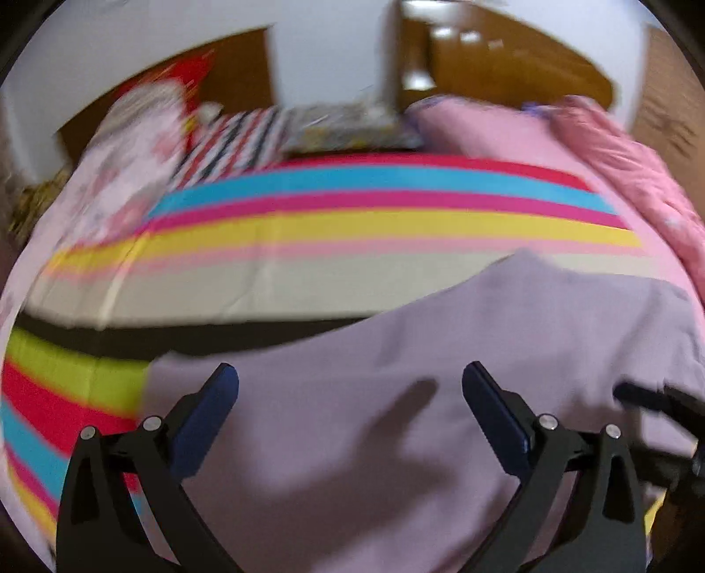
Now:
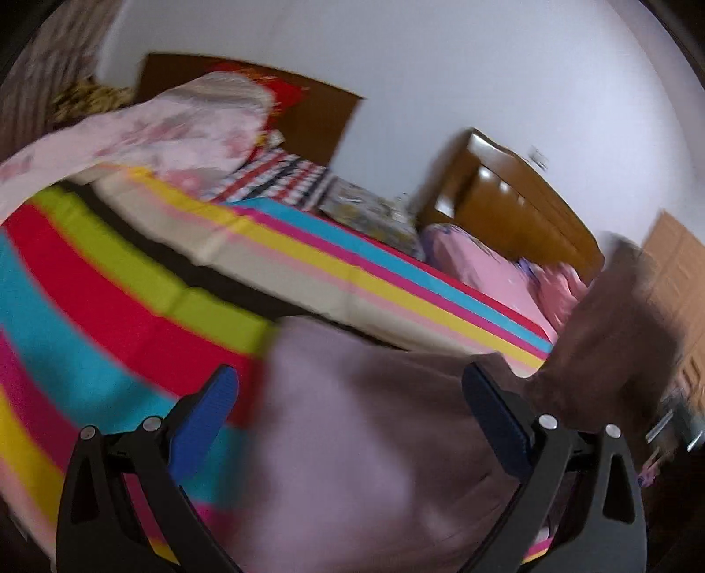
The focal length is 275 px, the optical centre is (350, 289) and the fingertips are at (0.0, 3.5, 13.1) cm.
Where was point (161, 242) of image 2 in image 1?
[74, 326]
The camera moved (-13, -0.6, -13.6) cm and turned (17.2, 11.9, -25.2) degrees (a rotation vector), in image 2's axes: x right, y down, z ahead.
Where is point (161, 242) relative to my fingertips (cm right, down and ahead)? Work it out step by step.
Same point in image 1: (74, 326)
Lens distortion: too large to triangulate
Estimated depth ≈ 25.8 cm
Right of the camera ≈ -21.8 cm
Down from the camera ≈ -5.5 cm
Offset = (right, down, depth) − fingertips = (-21.8, -5.5, 25.8) − (0.0, 3.5, 13.1) = (-21.8, -9.0, 12.7) cm
Between the fingers? no
